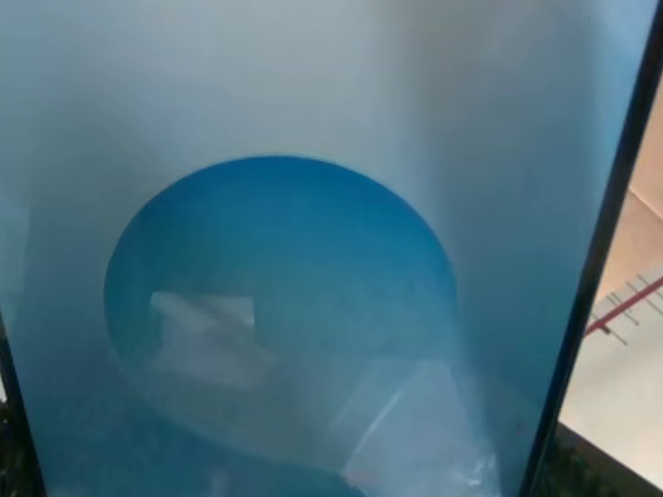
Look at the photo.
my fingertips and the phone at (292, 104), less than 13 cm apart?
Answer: Yep.
